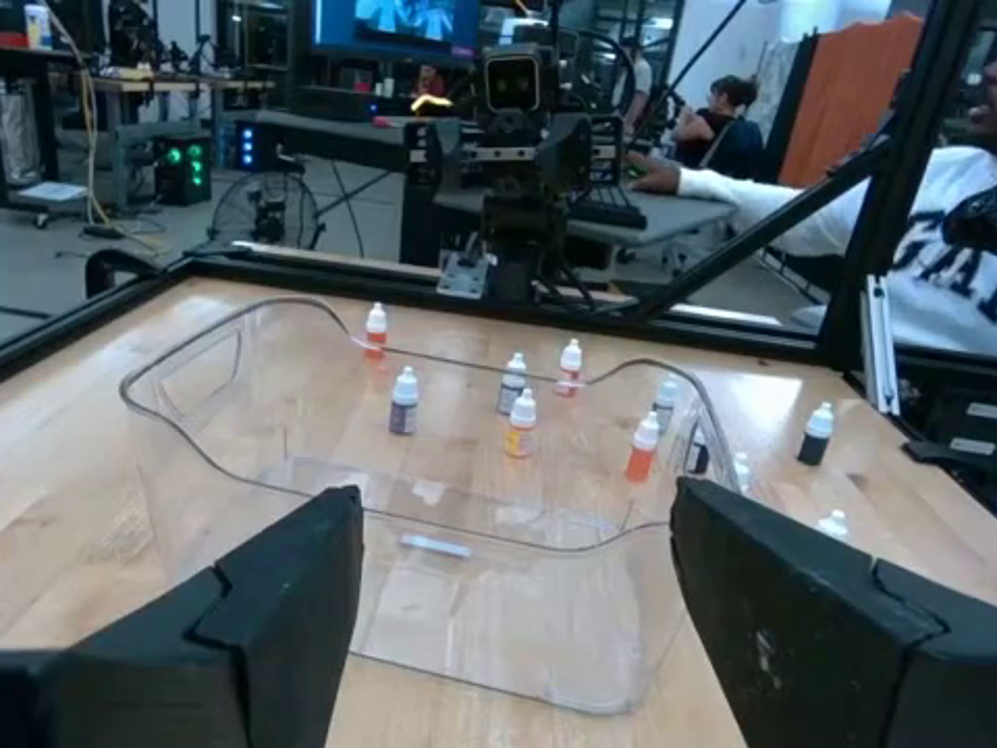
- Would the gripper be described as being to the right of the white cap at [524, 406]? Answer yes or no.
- No.
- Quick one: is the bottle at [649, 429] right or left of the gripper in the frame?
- Right.
